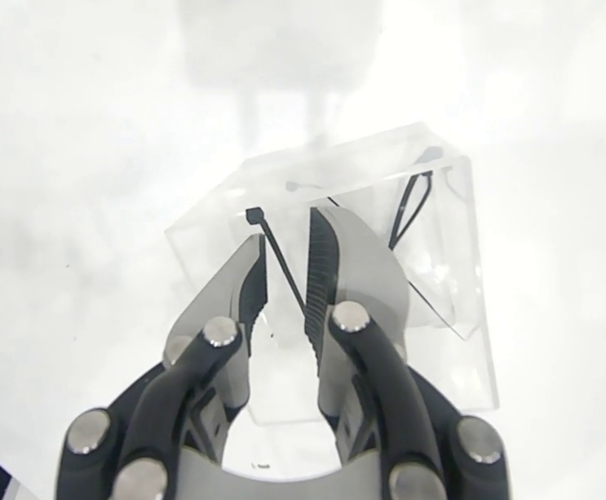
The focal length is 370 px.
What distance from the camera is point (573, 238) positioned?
0.146 meters

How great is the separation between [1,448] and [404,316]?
0.328 m

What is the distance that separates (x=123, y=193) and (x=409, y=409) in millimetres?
142

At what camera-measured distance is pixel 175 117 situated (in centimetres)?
13.7

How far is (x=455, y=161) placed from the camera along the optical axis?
0.447ft

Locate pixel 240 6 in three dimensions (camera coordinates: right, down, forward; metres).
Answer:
(-0.022, -0.083, 0.119)

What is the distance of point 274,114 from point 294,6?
0.035m

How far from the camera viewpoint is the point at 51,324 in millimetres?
197

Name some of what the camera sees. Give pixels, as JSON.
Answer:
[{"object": "black zip tie", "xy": [277, 262]}, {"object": "clear plastic block", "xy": [457, 272]}]

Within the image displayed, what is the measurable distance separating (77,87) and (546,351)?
228 millimetres

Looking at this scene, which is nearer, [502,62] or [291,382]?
[502,62]

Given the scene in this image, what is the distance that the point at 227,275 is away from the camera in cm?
10.6

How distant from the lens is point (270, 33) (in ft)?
0.399

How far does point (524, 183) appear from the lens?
0.452 feet

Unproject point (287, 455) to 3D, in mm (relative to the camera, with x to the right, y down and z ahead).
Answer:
(-11, 124, 226)

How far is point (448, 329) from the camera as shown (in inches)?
6.73

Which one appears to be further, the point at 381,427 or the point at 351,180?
the point at 351,180

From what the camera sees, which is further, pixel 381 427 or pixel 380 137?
pixel 380 137
